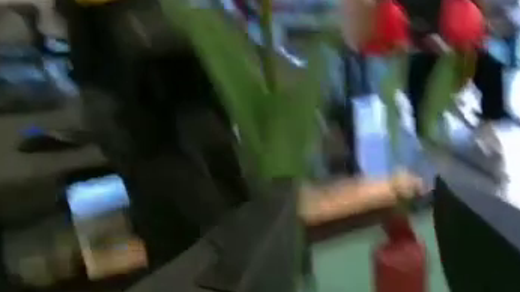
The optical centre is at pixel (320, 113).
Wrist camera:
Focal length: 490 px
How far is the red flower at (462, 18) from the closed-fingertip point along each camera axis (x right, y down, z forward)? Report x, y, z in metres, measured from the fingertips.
(0.109, -0.102, 0.332)
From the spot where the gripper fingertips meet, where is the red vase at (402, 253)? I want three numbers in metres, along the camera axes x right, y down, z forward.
(0.061, 0.123, 0.376)
